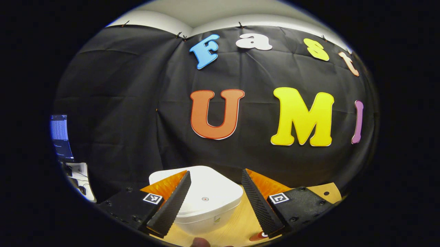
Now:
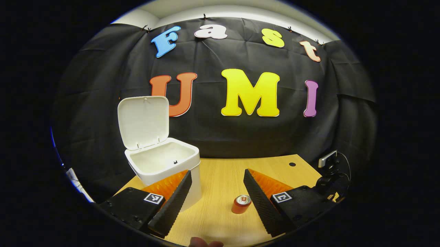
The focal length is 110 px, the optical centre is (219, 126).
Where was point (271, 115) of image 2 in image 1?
[323, 145]
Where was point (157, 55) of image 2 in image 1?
[198, 67]
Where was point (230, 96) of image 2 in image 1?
[283, 122]
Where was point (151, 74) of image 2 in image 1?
[192, 87]
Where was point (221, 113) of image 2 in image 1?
[271, 142]
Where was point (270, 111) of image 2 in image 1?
[323, 140]
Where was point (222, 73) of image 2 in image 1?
[275, 93]
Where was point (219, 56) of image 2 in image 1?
[269, 71]
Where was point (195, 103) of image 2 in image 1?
[240, 127]
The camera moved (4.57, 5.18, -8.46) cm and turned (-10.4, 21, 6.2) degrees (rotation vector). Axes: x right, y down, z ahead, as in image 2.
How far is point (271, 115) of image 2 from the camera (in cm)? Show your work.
In image 1: (323, 145)
Lens distortion: too large to triangulate
Estimated depth ≈ 59.6 cm
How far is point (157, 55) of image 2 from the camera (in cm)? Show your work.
In image 1: (198, 67)
Lens distortion: too large to triangulate
Estimated depth ≈ 51.6 cm
